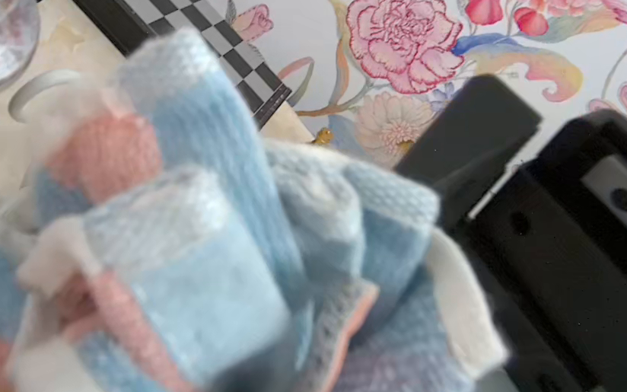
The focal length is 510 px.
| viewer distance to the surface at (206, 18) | 592 mm |
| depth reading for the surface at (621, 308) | 145 mm |
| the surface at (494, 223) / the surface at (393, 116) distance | 589 mm |
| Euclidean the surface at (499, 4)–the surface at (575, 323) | 579 mm |
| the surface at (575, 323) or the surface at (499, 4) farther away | the surface at (499, 4) |
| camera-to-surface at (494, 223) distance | 169 mm |
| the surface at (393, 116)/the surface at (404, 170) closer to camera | the surface at (404, 170) |
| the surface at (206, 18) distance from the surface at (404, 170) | 523 mm |
